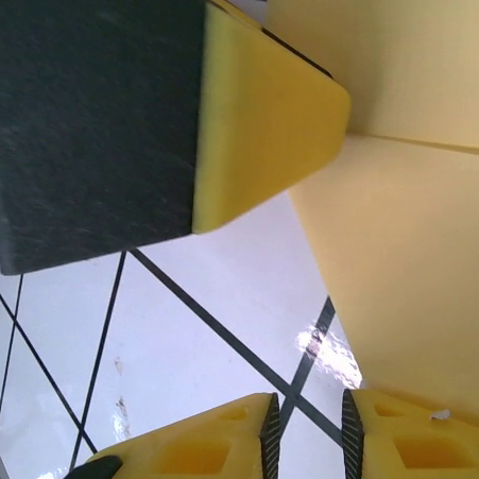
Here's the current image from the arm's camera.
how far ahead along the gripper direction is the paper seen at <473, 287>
0.008 m
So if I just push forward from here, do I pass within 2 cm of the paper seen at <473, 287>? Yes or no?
no
